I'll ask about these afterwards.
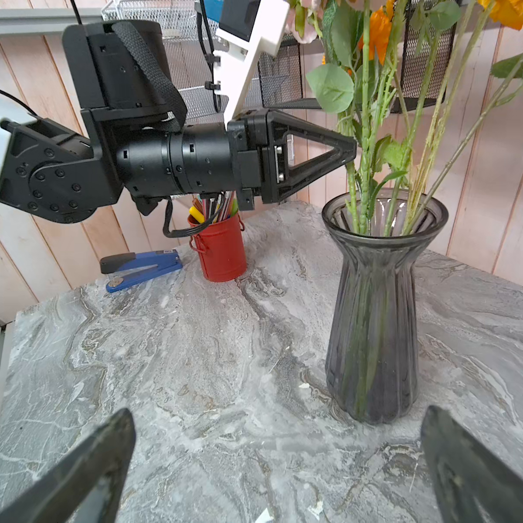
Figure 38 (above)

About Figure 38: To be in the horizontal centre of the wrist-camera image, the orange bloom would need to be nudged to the left.
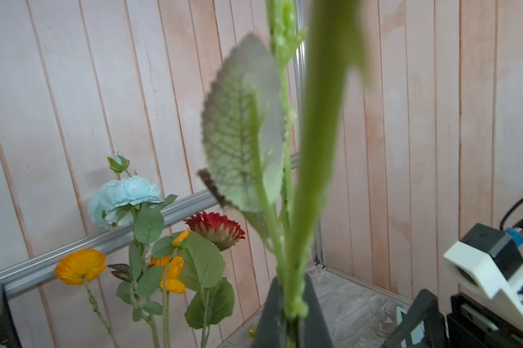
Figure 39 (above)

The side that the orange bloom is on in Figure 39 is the left.
